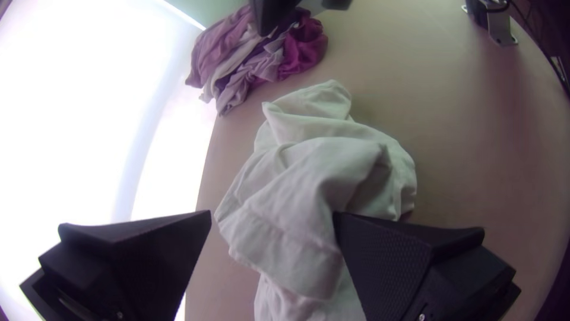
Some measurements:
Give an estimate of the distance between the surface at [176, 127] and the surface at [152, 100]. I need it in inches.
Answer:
5.0 inches
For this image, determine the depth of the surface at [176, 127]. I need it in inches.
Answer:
24.5 inches
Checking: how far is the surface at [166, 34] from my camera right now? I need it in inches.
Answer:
24.1 inches
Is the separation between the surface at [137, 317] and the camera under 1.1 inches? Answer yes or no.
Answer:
No
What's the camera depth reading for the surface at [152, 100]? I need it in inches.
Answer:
22.5 inches
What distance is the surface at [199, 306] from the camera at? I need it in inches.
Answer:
12.9 inches
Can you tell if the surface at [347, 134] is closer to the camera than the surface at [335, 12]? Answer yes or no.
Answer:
Yes
